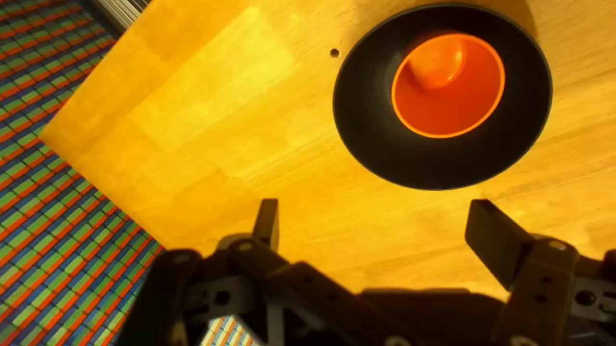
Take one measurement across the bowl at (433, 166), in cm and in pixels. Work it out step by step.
Actual size ~ 16.6 cm
Edges: (333, 96), (551, 96)
Size in the image = 551 - 333 = 218 px
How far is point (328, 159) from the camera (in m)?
0.453
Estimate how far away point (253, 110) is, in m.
0.440
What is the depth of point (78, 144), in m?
0.588
